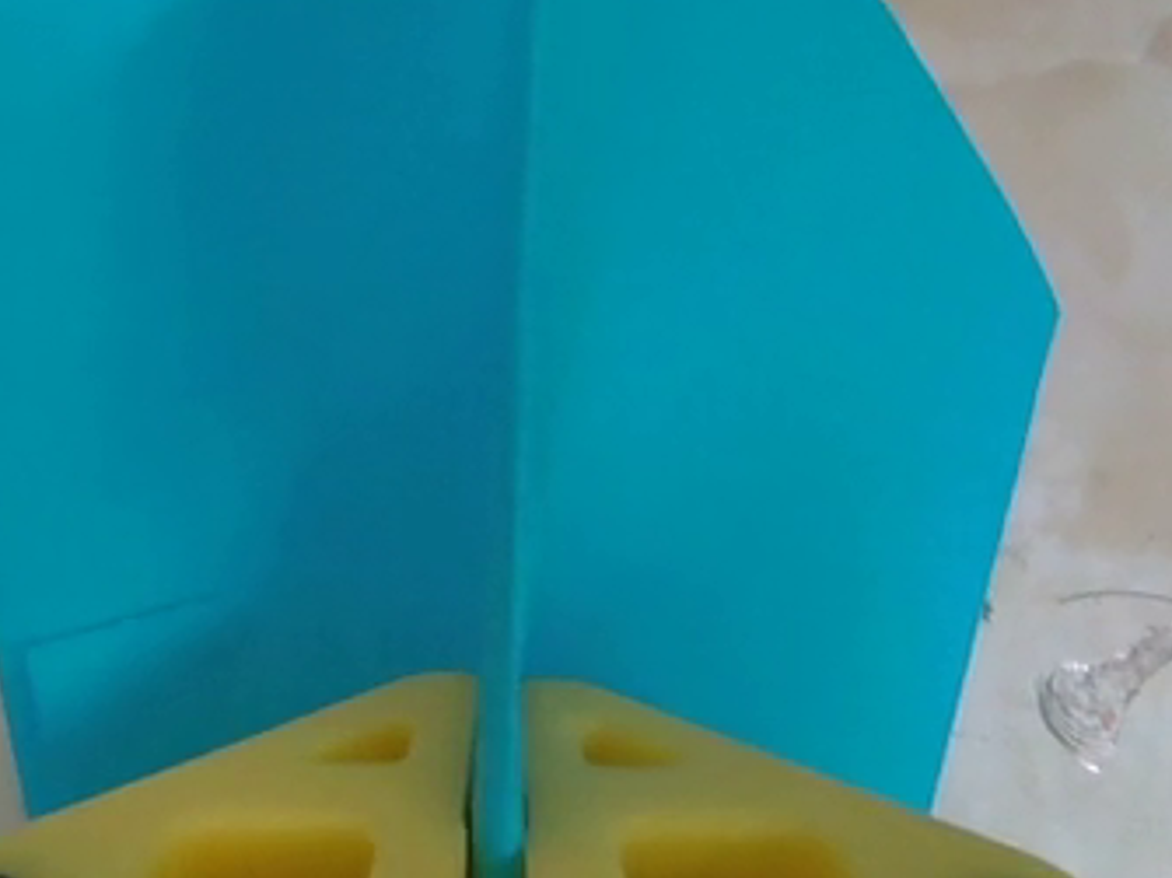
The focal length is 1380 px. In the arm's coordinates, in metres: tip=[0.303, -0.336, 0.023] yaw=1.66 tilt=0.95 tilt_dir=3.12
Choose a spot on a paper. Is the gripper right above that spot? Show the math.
Paper: at (232, 85)
Spot straight below the gripper: (484, 758)
Gap right in the image ≈ -0.023 m
Gap up in the image ≈ 0.054 m
Image right, in the arm's axes = (cos(yaw), sin(yaw)) = (cos(1.66), sin(1.66)) = (-0.089, 0.996)
Image up, in the arm's axes = (-sin(yaw), cos(yaw)) = (-0.996, -0.089)
Move = gap right * image right + gap up * image up = -0.023 * (-0.089, 0.996) + 0.054 * (-0.996, -0.089) = (-0.052, -0.028) m
Goal = tip + move = (0.303, -0.336) + (-0.052, -0.028) = (0.251, -0.364) m
Distance to move = sqrt((-0.052)^2 + (-0.028)^2) = 0.059 m
Lined up (within 0.02 m)? 0.059 >= 0.02, so no
